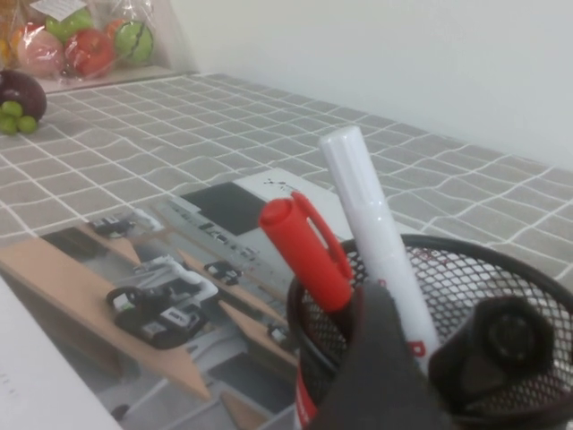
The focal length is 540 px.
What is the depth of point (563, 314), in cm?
17.2
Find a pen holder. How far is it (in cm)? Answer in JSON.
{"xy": [446, 264], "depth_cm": 20.0}
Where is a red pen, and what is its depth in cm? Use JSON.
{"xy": [320, 268], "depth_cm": 15.9}
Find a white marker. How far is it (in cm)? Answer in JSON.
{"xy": [371, 221], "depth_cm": 17.4}
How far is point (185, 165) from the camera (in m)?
0.53
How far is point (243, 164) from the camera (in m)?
0.53
